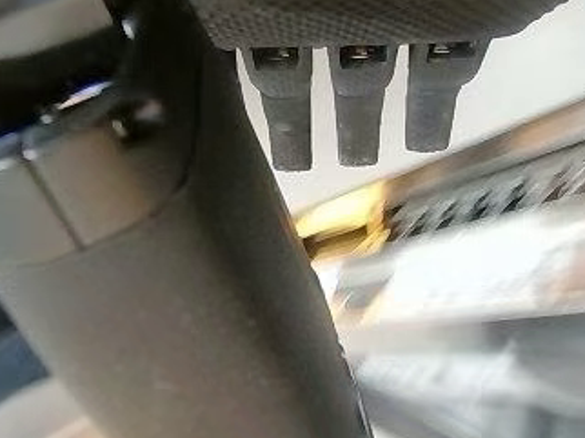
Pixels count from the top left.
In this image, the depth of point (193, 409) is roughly 7 centimetres.
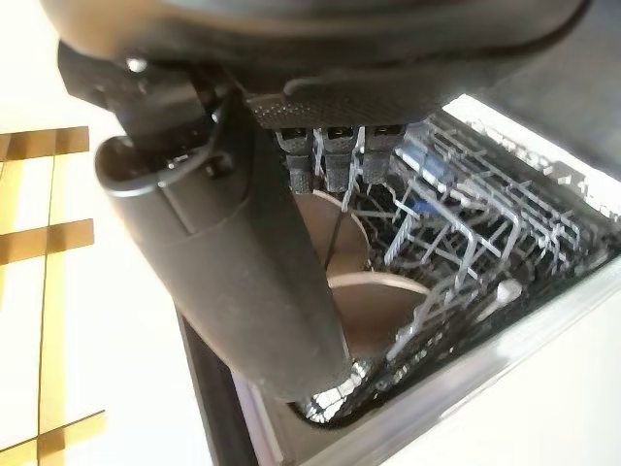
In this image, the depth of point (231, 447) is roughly 14 centimetres.
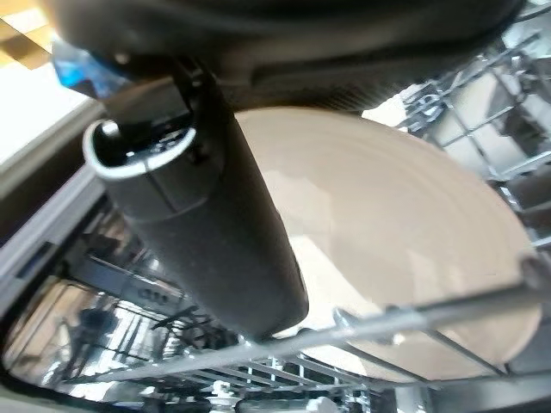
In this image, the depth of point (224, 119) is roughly 5 centimetres.
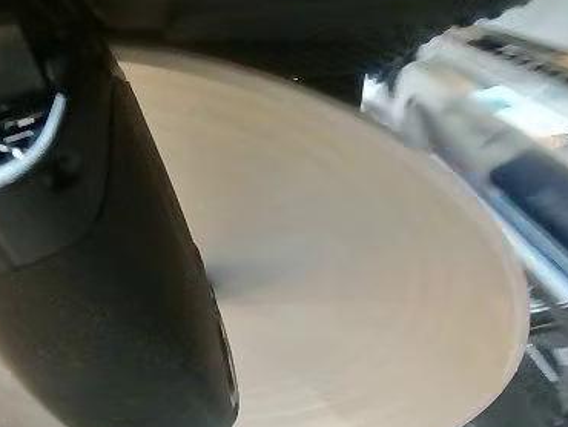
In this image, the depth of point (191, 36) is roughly 6 centimetres.
